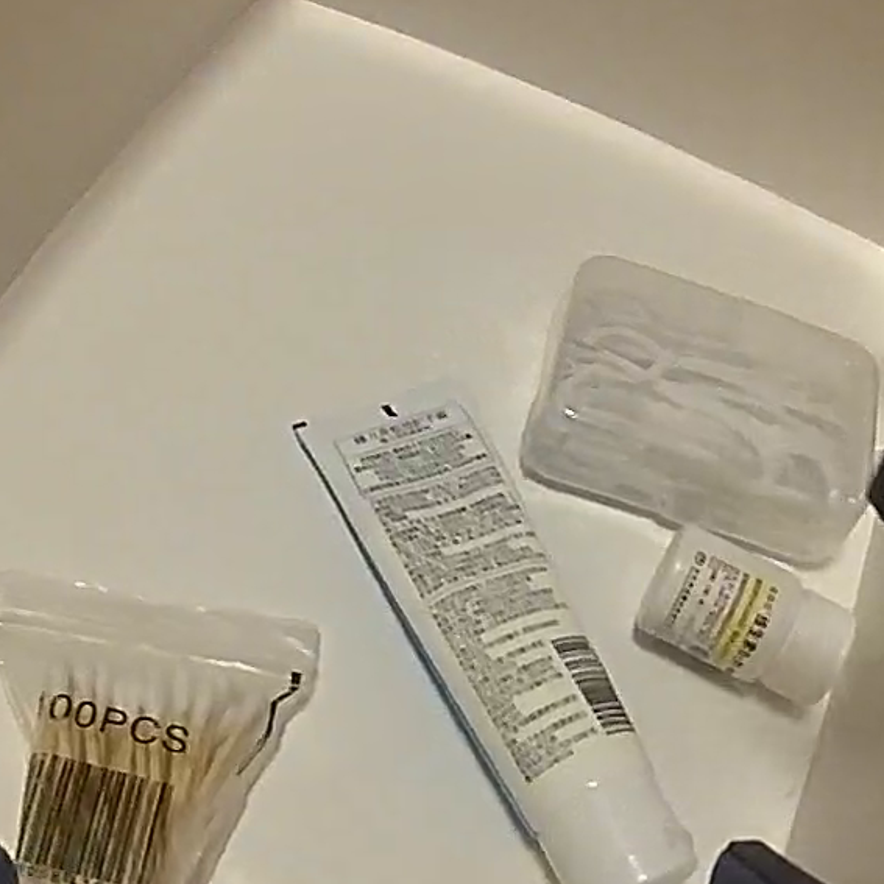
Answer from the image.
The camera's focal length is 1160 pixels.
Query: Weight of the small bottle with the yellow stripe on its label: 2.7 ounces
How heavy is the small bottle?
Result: The small bottle weighs 2.7 ounces.
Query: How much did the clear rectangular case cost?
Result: I can't tell its price from the photo.
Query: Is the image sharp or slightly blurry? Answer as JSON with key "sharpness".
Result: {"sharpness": "slightly blurry"}
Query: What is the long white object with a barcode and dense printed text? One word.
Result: Tube
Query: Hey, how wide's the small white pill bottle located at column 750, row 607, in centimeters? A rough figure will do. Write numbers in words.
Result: three centimetres
